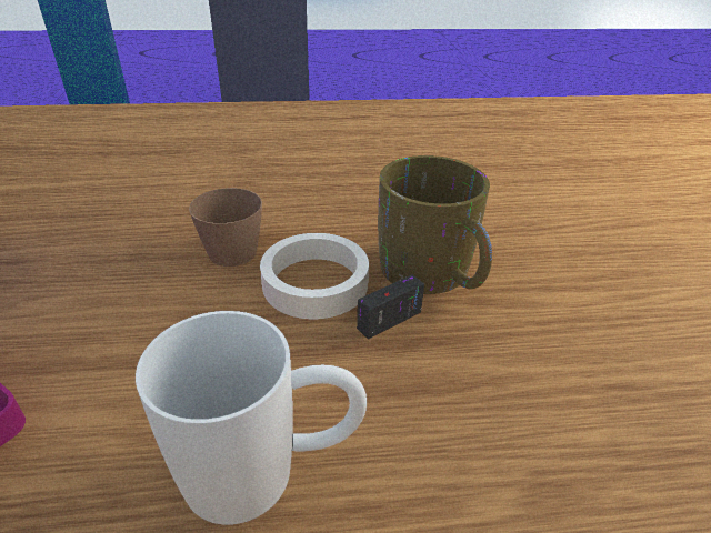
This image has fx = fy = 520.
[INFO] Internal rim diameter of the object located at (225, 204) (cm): 6.4
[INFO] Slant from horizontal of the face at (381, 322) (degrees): 90
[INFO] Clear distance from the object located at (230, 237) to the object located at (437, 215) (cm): 10.8
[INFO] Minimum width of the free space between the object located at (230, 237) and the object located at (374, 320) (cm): 13.0
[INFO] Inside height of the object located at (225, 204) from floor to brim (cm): 4.8
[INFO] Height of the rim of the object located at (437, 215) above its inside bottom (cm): 9.2
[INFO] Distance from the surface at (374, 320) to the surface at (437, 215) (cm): 9.6
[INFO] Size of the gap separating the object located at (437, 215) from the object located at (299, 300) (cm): 1.4
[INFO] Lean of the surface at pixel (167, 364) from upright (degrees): 1
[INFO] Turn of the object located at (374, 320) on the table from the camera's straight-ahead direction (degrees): 53
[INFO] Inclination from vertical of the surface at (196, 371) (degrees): 2
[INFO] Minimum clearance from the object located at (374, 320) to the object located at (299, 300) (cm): 2.2
